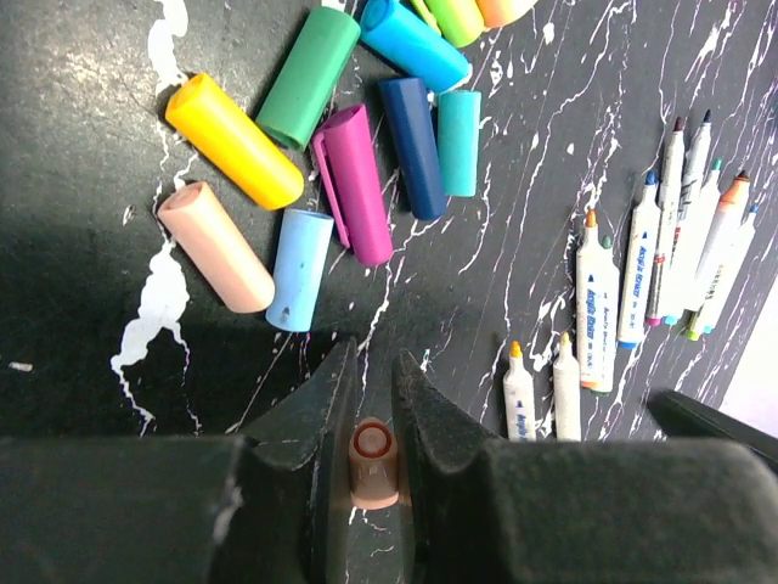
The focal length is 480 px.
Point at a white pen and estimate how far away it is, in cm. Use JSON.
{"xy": [644, 230], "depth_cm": 25.2}
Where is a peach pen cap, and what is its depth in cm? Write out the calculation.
Position in the image: (192, 213)
Endpoints: (176, 192), (265, 308)
Span in pixels = √((265 − 176)² + (308 − 192)²) = 146 px
Actual span ≈ 3.2 cm
Depth = focal length × actual span ÷ span in pixels = 480 × 3.2 ÷ 146 = 10.5 cm
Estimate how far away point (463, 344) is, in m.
0.191
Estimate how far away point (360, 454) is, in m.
0.115
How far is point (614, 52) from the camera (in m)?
0.193
